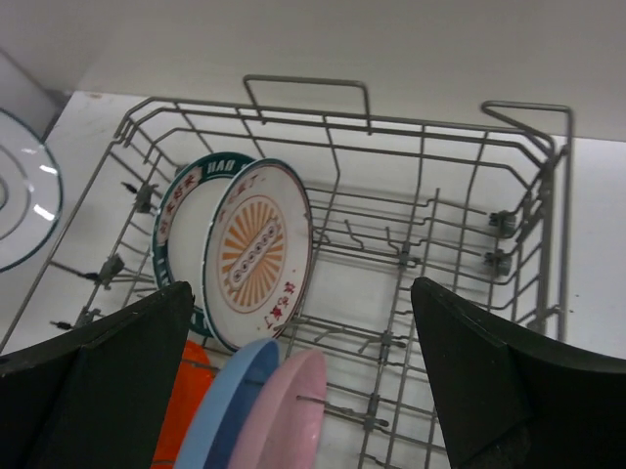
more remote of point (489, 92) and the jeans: no jeans in this image
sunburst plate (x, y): (256, 249)
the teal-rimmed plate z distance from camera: 37.0 cm
